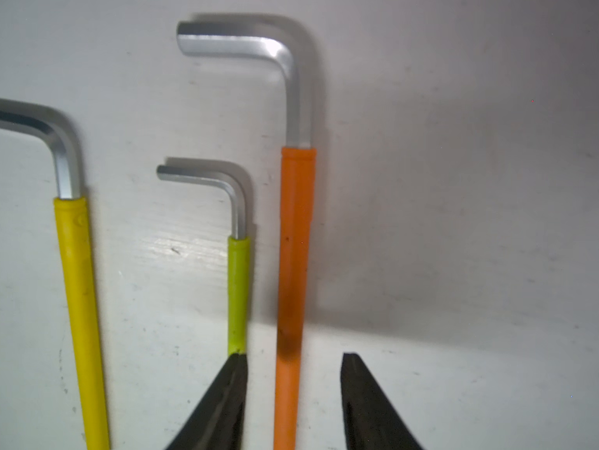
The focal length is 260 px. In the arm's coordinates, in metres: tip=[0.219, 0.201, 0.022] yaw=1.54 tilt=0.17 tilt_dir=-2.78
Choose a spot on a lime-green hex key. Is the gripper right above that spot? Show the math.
Lime-green hex key: at (174, 174)
Spot straight below the gripper: (290, 344)
Error right in the image ~ -0.042 m
Error up in the image ~ 0.063 m
Image right, in the arm's axes = (cos(yaw), sin(yaw)) = (cos(1.54), sin(1.54)) = (0.031, 1.000)
Image up, in the arm's axes = (-sin(yaw), cos(yaw)) = (-1.000, 0.031)
Move = error right * image right + error up * image up = -0.042 * (0.031, 1.000) + 0.063 * (-1.000, 0.031) = (-0.064, -0.040) m
Goal = tip + move = (0.219, 0.201) + (-0.064, -0.040) = (0.155, 0.161) m
Length of the move = sqrt((-0.064)**2 + (-0.040)**2) = 0.075 m
Lined up (within 0.02 m)? 0.075 >= 0.02, so no
